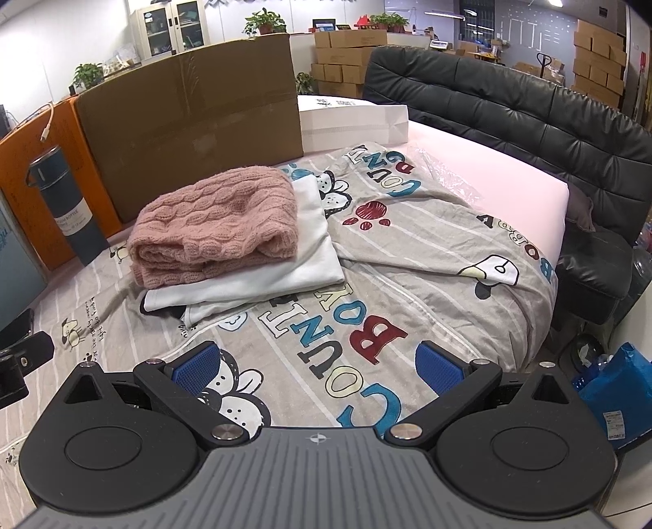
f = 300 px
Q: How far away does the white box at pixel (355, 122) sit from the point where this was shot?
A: approx. 627 millimeters
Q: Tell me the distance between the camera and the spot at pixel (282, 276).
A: approx. 342 millimeters
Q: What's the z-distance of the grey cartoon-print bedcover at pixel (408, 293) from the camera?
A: approx. 316 millimeters
